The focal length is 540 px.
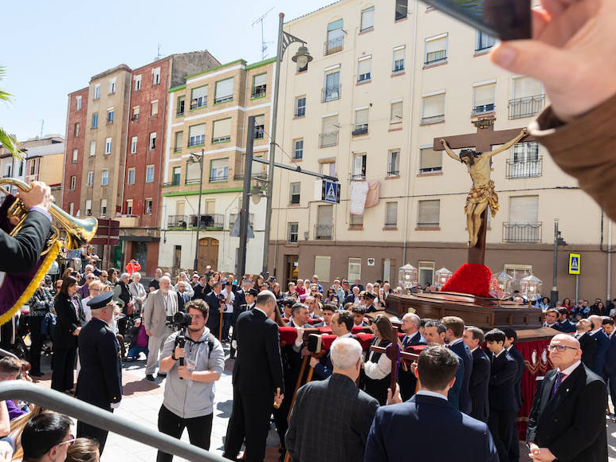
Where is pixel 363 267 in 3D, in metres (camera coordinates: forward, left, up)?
(29.63, -2.79, -1.93)

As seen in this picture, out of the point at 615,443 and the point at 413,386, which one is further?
the point at 615,443

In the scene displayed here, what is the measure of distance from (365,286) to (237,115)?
1656 cm

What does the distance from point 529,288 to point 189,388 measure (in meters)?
13.7

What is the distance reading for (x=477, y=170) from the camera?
11766mm

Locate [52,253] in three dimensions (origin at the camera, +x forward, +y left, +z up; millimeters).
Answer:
(2460, 1238, -110)

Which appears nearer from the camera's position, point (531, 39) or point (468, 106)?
point (531, 39)

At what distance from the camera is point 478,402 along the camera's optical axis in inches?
270

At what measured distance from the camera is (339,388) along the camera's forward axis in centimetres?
443

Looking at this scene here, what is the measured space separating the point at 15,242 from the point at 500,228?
2629cm

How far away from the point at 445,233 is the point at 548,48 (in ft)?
87.8

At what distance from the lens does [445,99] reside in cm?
2675

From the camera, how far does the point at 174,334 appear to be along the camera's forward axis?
606 centimetres

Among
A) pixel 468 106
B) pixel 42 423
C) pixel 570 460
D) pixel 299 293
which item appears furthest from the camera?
pixel 468 106

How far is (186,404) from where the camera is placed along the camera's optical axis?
565cm

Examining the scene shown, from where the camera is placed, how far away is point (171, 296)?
10.6 m

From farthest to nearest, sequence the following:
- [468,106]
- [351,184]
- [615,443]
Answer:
[351,184] → [468,106] → [615,443]

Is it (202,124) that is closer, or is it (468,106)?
(468,106)

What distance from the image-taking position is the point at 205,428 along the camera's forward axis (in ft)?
18.9

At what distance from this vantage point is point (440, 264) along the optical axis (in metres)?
27.0

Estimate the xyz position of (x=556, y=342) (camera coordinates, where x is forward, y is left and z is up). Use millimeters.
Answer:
(5604, -2295, -1055)

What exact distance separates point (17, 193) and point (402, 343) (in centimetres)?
625

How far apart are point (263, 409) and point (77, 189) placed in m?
44.2
